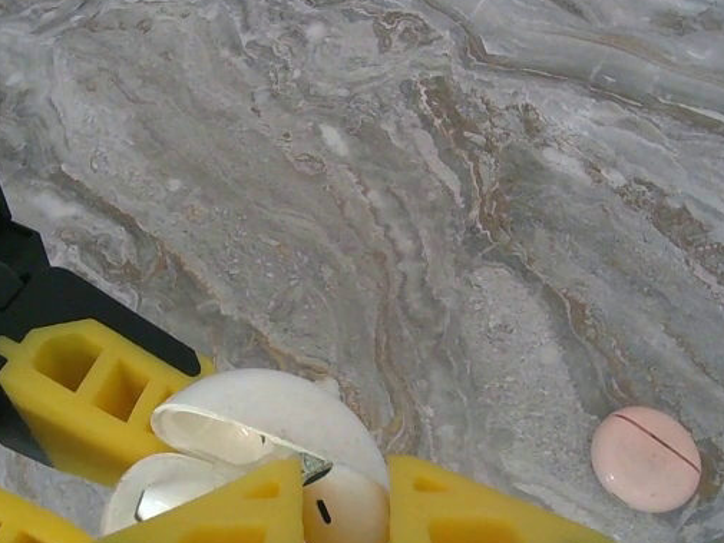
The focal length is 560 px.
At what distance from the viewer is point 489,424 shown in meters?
0.300

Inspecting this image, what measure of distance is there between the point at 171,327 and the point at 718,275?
1.071ft

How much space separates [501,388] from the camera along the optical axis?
0.309 metres

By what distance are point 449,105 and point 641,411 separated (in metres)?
0.235

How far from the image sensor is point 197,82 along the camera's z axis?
41.6 cm

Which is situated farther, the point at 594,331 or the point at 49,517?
the point at 594,331

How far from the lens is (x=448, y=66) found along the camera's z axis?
41.8 centimetres

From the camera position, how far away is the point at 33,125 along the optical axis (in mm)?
400

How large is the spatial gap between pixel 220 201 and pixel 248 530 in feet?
1.043

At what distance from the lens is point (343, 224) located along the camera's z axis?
0.358 m

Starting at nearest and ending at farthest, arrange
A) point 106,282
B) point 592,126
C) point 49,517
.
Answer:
point 49,517
point 106,282
point 592,126

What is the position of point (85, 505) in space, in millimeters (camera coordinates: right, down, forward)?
(-144, 122, 284)

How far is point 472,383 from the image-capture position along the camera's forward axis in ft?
1.019

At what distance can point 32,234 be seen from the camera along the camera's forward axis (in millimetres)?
145

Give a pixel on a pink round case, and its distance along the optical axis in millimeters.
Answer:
[647, 459], 272 millimeters

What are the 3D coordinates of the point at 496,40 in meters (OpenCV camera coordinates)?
(0.102, -0.176, 0.430)

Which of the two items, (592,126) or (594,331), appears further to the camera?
(592,126)

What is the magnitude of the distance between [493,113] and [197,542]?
1.229 feet
